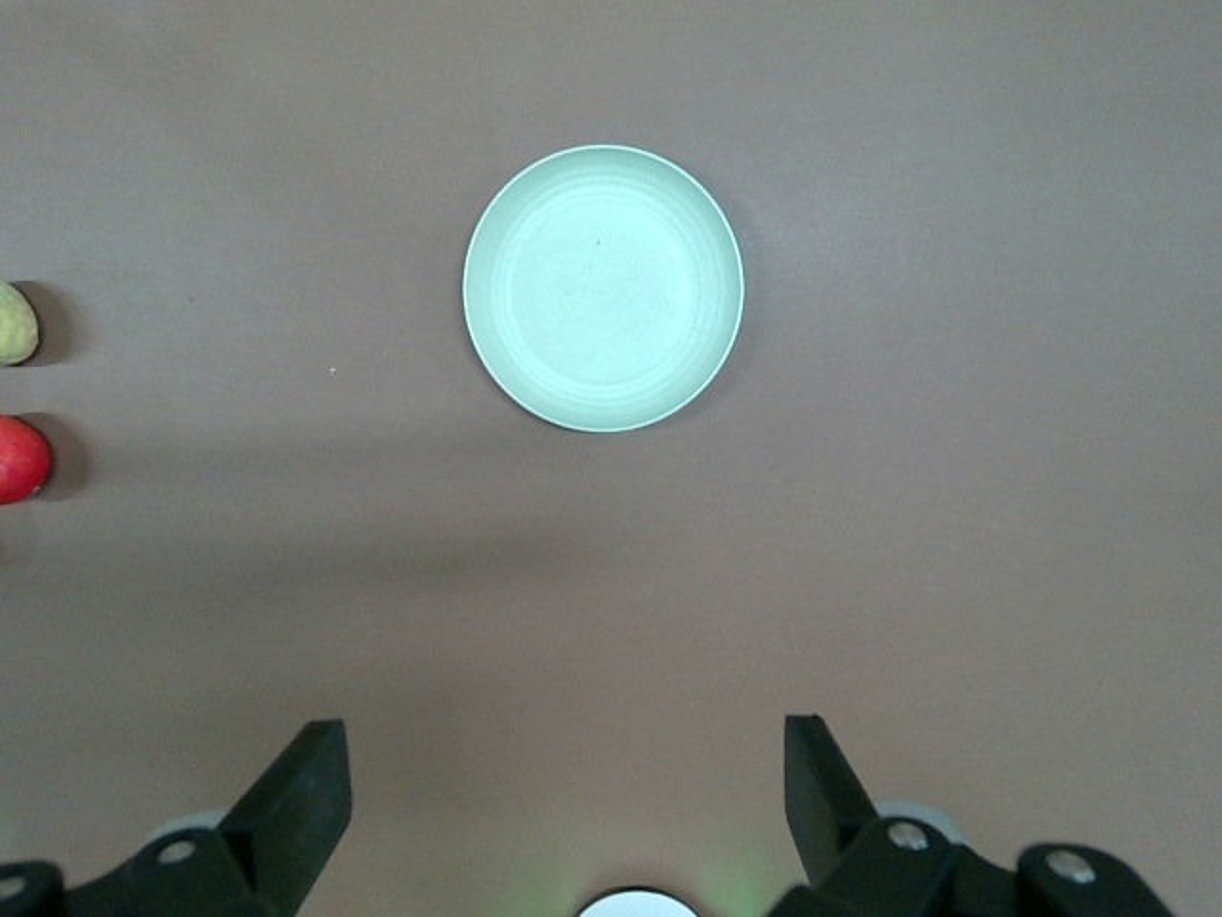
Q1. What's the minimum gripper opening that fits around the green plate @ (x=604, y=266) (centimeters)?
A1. 22.5cm

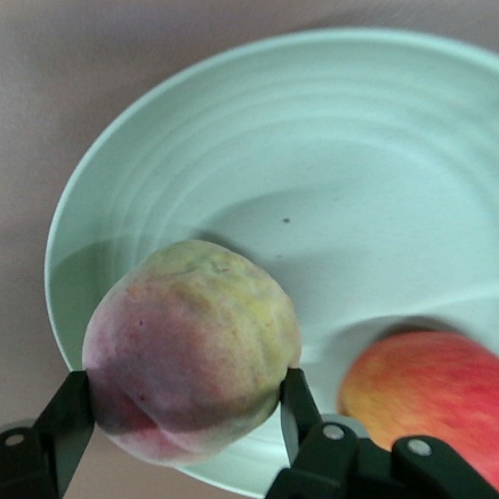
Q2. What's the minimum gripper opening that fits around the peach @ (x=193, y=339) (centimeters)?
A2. 7.4cm

